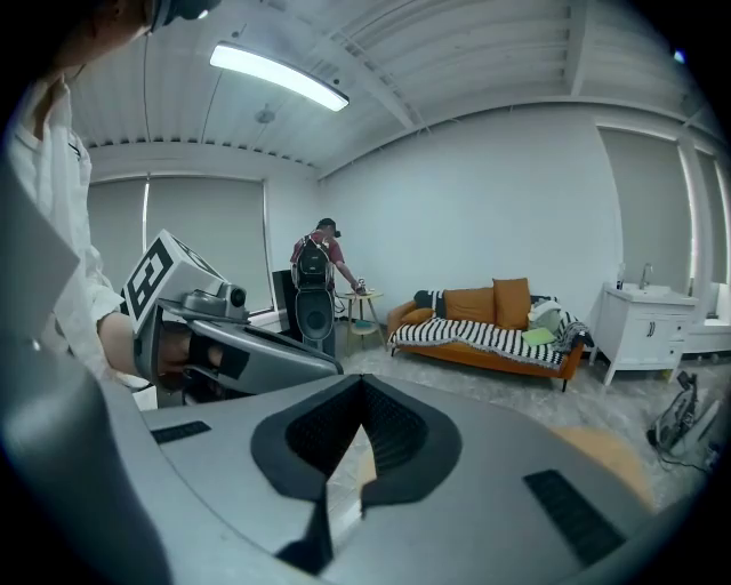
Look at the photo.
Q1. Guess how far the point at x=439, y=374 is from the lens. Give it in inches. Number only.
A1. 54.1

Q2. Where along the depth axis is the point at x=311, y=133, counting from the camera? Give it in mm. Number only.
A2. 1764

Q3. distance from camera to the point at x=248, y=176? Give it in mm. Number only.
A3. 1993

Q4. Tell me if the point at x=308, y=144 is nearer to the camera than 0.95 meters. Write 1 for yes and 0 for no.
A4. 0

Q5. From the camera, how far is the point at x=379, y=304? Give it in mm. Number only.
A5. 2451

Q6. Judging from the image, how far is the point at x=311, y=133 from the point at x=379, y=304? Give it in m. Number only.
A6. 2.586

